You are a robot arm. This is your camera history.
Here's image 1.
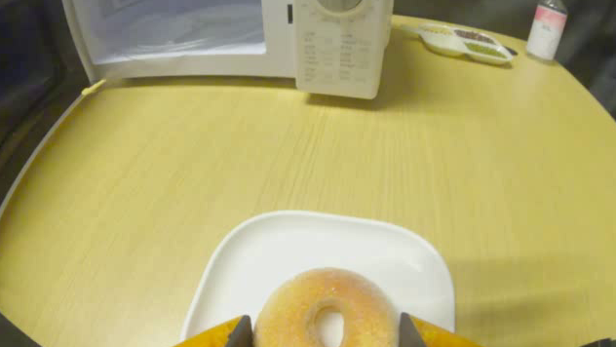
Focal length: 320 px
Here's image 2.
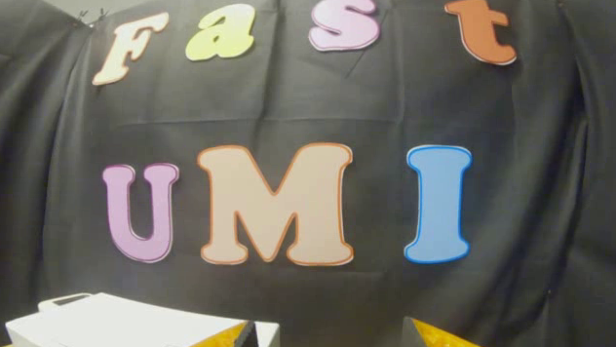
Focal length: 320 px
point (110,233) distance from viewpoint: 77.1 centimeters
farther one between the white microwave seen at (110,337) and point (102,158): point (102,158)
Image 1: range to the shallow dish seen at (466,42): 45.4 centimeters
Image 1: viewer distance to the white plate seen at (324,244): 18.9 centimeters
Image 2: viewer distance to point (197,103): 79.0 centimeters
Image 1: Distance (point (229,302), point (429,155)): 20.5 centimeters
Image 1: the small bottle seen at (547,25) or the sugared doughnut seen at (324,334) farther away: the small bottle
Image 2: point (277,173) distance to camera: 74.0 centimeters
